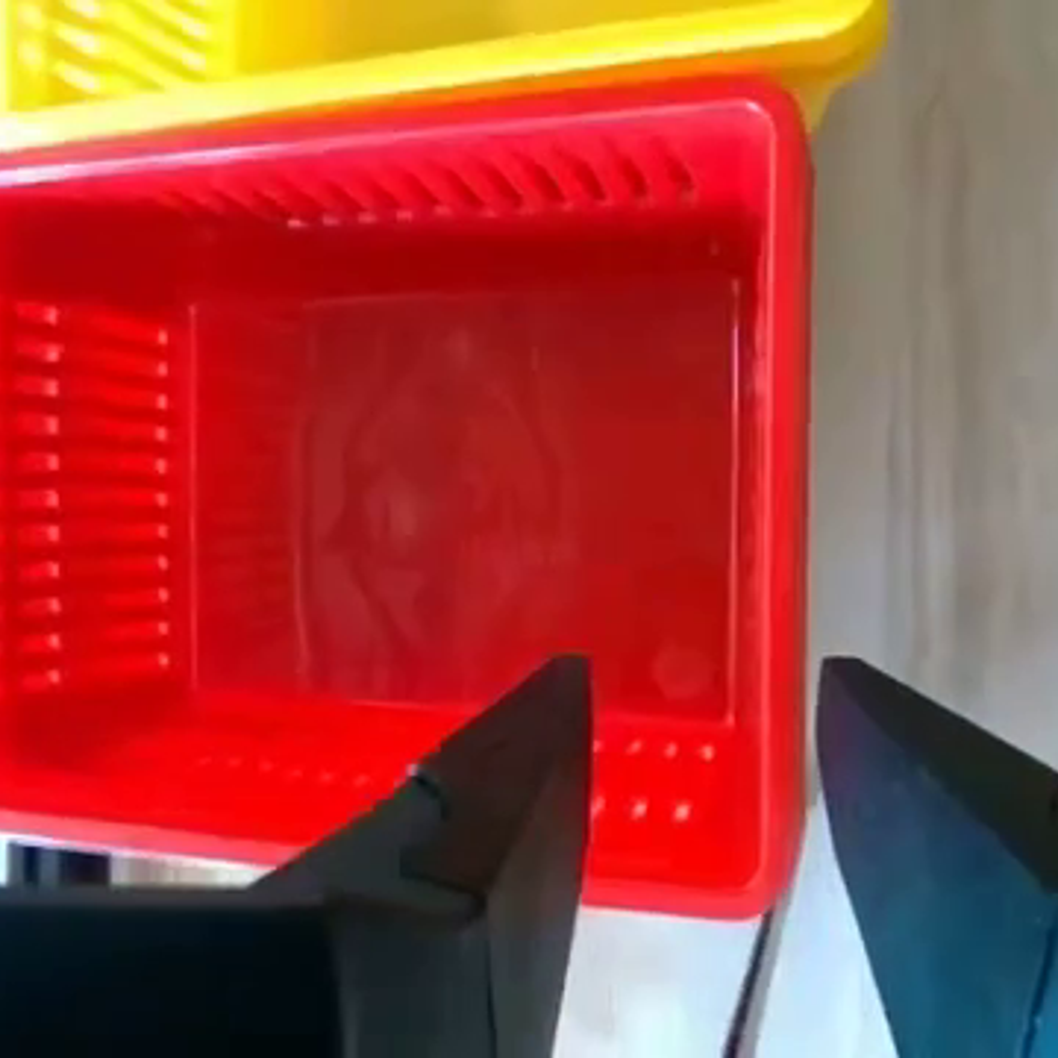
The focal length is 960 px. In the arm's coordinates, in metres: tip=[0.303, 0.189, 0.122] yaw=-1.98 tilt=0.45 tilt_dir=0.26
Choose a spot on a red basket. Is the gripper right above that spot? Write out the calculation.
Red basket: at (351, 377)
Where the gripper would land: (766, 672)
Error right in the picture ≈ -0.114 m
Error up in the picture ≈ 0.060 m
Picture right, in the arm's axes = (cos(yaw), sin(yaw)) = (cos(-1.98), sin(-1.98)) = (-0.398, -0.917)
Picture up, in the arm's axes = (-sin(yaw), cos(yaw)) = (0.917, -0.398)
Move = error right × picture right + error up × picture up = -0.114 × (-0.398, -0.917) + 0.060 × (0.917, -0.398) = (0.100, 0.081) m
New position = tip + move = (0.303, 0.189) + (0.100, 0.081) = (0.403, 0.270) m
Distance to move = √(0.100² + 0.081²) = 0.129 m
Lined up (within 0.02 m)? 0.129 ≥ 0.02, so no
